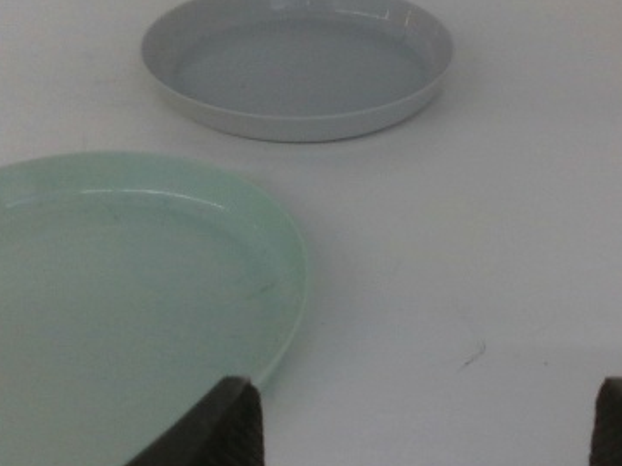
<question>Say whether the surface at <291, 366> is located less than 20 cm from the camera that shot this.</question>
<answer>Nope.</answer>
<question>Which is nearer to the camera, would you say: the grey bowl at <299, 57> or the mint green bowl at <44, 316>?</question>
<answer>mint green bowl</answer>
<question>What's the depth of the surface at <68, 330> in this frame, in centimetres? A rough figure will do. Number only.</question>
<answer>31</answer>
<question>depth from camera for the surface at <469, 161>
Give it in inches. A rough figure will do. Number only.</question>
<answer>16</answer>
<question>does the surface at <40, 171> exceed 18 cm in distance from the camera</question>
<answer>Yep.</answer>
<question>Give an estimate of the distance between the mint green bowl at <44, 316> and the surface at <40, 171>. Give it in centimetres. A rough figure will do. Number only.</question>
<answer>10</answer>
